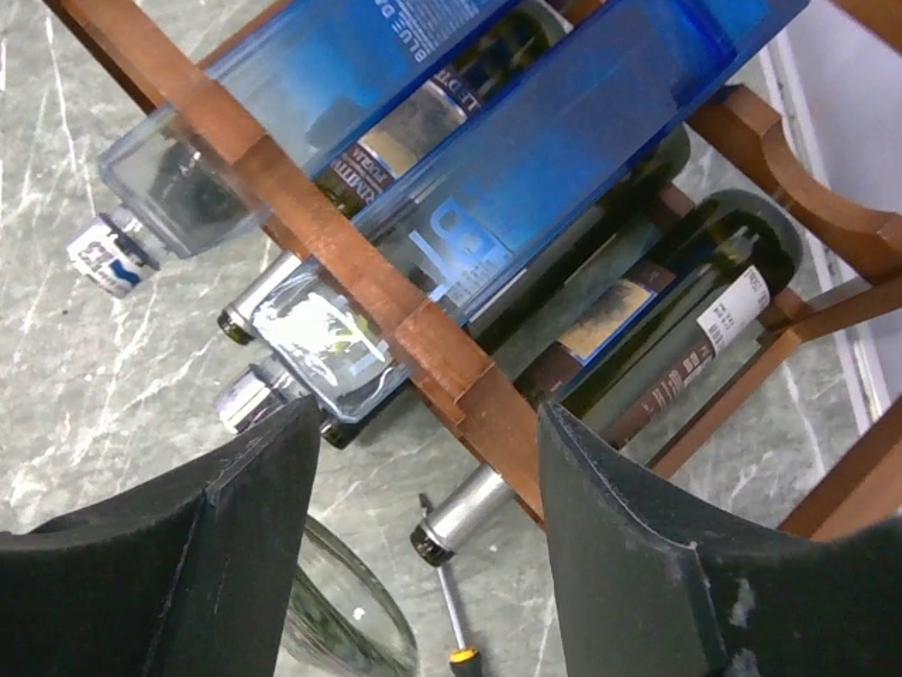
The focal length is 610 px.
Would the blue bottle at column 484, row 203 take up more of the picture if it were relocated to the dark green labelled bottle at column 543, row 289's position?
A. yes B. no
B. no
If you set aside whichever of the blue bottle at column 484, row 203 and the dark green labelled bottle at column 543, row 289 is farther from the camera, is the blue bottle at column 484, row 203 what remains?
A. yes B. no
A. yes
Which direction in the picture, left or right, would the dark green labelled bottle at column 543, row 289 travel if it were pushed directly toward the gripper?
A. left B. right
A. left
